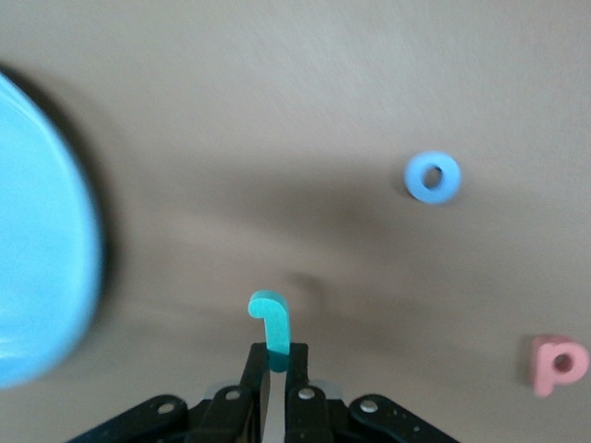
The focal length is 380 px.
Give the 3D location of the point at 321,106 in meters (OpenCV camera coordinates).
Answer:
(0.013, -0.056, 0.184)

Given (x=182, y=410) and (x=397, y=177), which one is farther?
(x=397, y=177)

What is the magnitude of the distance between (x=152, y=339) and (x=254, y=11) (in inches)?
7.57

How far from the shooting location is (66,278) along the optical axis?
210 mm

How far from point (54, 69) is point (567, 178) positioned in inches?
10.40

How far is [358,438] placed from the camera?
0.105m

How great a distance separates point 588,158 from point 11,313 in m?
0.327

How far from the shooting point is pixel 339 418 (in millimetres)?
112

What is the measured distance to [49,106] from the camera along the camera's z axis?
0.201 m

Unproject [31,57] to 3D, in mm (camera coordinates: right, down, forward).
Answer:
(-137, -85, 196)

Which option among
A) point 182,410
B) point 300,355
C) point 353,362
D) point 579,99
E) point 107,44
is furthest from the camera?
point 353,362

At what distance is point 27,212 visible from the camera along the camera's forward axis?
0.211m

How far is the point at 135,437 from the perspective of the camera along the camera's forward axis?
97mm

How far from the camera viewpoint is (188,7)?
181 millimetres

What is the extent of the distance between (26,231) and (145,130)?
9.3 cm

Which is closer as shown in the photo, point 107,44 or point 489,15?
point 489,15

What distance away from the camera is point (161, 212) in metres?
0.208
